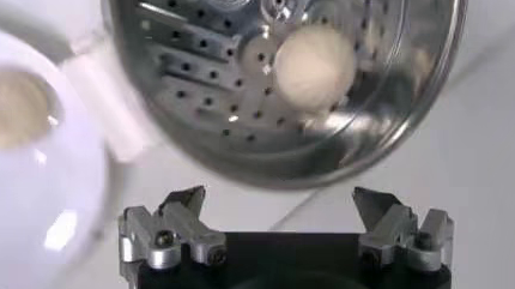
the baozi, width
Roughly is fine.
Approx. 7 centimeters.

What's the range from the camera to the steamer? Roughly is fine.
Approx. 35 centimeters.

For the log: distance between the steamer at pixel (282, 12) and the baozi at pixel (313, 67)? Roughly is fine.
Approx. 6 centimeters.

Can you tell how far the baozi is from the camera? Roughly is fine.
Approx. 33 centimeters.

